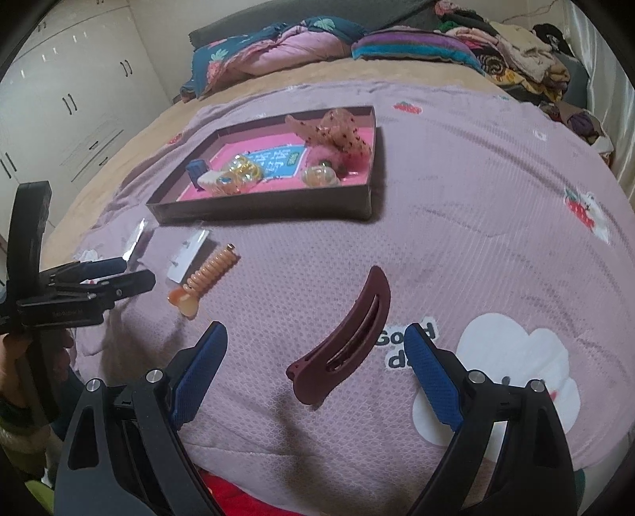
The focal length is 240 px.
Of the spot at pixel x=408, y=206 and the spot at pixel x=354, y=314, the camera is closer to the spot at pixel x=354, y=314.
As for the spot at pixel x=182, y=164 and the spot at pixel x=166, y=85, the farther away is the spot at pixel x=166, y=85.
The distance between the lens and the spot at pixel x=169, y=355 is 18.0 centimeters.
Between the spot at pixel x=169, y=355 and the spot at pixel x=354, y=314, the distance is 16.7 centimeters.
The distance from the camera to the spot at pixel x=391, y=95 is 42.4 centimeters.
In camera coordinates, the spot at pixel x=245, y=395 has a depth of 15.3 centimeters.
